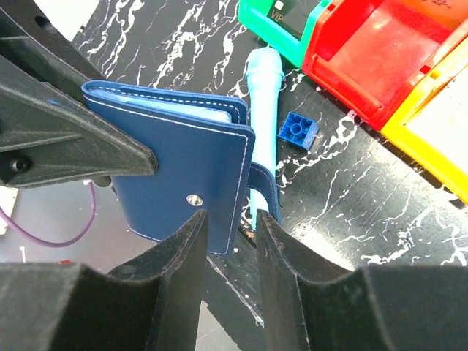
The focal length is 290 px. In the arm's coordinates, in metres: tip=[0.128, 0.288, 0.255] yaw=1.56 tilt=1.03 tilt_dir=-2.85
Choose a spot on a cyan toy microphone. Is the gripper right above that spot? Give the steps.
Cyan toy microphone: at (264, 74)
Going straight down, the gripper lands at: (235, 216)
Offset right in the image ≈ -0.050 m (measured in the arm's xy plane; from this camera angle, the point appears right of the landing spot)
Offset up in the image ≈ 0.168 m
Image right, in the arm's axes = (cos(yaw), sin(yaw)) = (cos(1.56), sin(1.56)) = (0.011, 1.000)
Image up, in the arm's axes = (-sin(yaw), cos(yaw)) = (-1.000, 0.011)
Move = offset right · image right + offset up · image up = -0.050 · (0.011, 1.000) + 0.168 · (-1.000, 0.011) = (-0.169, -0.048) m
Goal = tip + move = (0.128, 0.288) + (-0.169, -0.048) = (-0.041, 0.240) m
Distance to move = √((-0.169)² + (-0.048)²) = 0.176 m
Lined up (within 0.02 m)? 0.176 ≥ 0.02, so no
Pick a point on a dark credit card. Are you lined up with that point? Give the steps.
Dark credit card: at (289, 14)
Going straight down, the gripper lands at: (235, 216)
Offset right in the image ≈ -0.024 m (measured in the arm's xy plane; from this camera angle, the point appears right of the landing spot)
Offset up in the image ≈ 0.263 m
Image right, in the arm's axes = (cos(yaw), sin(yaw)) = (cos(1.56), sin(1.56)) = (0.011, 1.000)
Image up, in the arm's axes = (-sin(yaw), cos(yaw)) = (-1.000, 0.011)
Move = offset right · image right + offset up · image up = -0.024 · (0.011, 1.000) + 0.263 · (-1.000, 0.011) = (-0.263, -0.021) m
Goal = tip + move = (0.128, 0.288) + (-0.263, -0.021) = (-0.135, 0.267) m
Distance to move = √((-0.263)² + (-0.021)²) = 0.264 m
Lined up (within 0.02 m)? 0.264 ≥ 0.02, so no
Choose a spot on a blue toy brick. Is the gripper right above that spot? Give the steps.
Blue toy brick: at (300, 129)
Going straight down, the gripper lands at: (235, 216)
Offset right in the image ≈ -0.010 m (measured in the arm's xy plane; from this camera angle, the point appears right of the landing spot)
Offset up in the image ≈ 0.098 m
Image right, in the arm's axes = (cos(yaw), sin(yaw)) = (cos(1.56), sin(1.56)) = (0.011, 1.000)
Image up, in the arm's axes = (-sin(yaw), cos(yaw)) = (-1.000, 0.011)
Move = offset right · image right + offset up · image up = -0.010 · (0.011, 1.000) + 0.098 · (-1.000, 0.011) = (-0.098, -0.009) m
Goal = tip + move = (0.128, 0.288) + (-0.098, -0.009) = (0.030, 0.279) m
Distance to move = √((-0.098)² + (-0.009)²) = 0.098 m
Lined up (within 0.02 m)? 0.098 ≥ 0.02, so no
